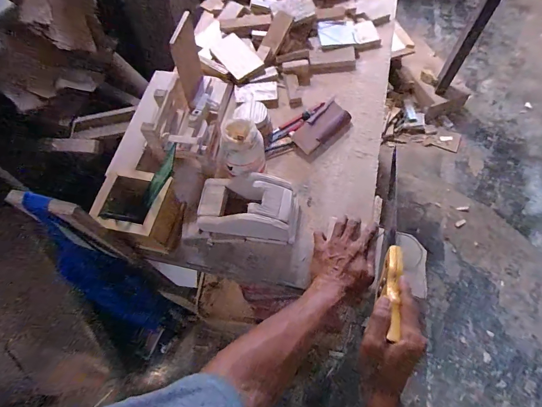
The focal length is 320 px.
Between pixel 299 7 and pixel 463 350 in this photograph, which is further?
pixel 463 350

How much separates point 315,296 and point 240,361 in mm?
174

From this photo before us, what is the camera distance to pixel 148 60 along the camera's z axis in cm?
125.1

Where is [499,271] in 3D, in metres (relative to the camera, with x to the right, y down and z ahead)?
(1.029, 0.305, 1.449)

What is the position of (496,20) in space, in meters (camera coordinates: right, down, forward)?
(1.417, -1.150, 2.024)

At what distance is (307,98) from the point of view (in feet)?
2.44

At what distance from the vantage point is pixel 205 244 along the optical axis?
60.6 cm

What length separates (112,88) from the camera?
1.06 meters

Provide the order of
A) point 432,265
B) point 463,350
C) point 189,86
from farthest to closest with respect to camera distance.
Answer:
point 432,265, point 463,350, point 189,86

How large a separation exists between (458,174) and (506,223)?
32.1cm

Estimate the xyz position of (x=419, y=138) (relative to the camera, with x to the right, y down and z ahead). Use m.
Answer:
(0.809, -0.352, 1.755)

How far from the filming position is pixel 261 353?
1.200ft

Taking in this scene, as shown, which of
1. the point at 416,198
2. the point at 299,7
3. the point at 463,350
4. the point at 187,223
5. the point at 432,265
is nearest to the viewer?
the point at 187,223

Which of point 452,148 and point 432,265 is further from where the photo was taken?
point 452,148

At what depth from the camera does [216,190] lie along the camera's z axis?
0.59 metres

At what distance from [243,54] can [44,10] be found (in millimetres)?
575

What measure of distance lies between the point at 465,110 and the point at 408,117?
0.39m

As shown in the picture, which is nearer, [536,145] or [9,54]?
[9,54]

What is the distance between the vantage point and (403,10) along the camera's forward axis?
7.799 feet

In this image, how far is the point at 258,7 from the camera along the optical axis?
2.666 feet

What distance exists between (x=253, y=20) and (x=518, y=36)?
2.09 metres

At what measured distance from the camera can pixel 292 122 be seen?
71.9 cm

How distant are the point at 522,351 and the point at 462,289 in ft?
0.98
